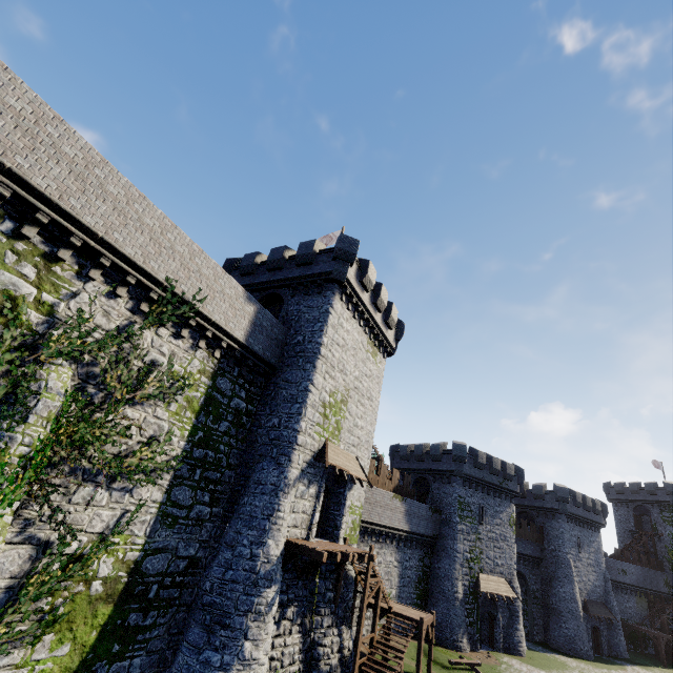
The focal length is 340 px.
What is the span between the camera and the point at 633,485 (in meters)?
59.3

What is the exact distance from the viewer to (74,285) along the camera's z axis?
11141 mm

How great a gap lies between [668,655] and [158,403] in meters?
70.8

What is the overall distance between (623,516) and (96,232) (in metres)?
84.6

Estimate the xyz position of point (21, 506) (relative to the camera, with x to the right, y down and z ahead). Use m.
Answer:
(-9.13, 4.92, 9.76)

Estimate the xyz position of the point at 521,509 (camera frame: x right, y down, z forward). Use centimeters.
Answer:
(2583, 2421, 4709)

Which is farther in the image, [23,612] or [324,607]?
[324,607]

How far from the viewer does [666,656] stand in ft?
137

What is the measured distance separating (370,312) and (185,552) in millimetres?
17048

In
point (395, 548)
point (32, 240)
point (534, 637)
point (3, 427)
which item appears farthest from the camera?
point (534, 637)

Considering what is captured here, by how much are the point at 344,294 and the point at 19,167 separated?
50.2 feet

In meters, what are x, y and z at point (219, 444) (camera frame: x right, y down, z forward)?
(-5.61, 5.16, 16.11)

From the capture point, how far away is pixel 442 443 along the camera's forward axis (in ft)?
123

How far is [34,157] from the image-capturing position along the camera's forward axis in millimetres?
9961

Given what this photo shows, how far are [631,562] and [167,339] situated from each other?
71.1m

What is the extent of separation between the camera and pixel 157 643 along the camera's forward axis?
42.9ft

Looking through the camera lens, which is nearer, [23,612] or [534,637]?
[23,612]

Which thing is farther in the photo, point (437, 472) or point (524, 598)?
point (524, 598)

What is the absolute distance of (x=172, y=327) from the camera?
14.2 metres

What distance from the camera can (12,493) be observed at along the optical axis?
29.3 feet

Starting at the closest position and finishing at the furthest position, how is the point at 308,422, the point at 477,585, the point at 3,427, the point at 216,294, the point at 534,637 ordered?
the point at 3,427 < the point at 216,294 < the point at 308,422 < the point at 477,585 < the point at 534,637

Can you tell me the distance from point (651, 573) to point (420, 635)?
177ft

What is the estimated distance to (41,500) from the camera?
985 cm
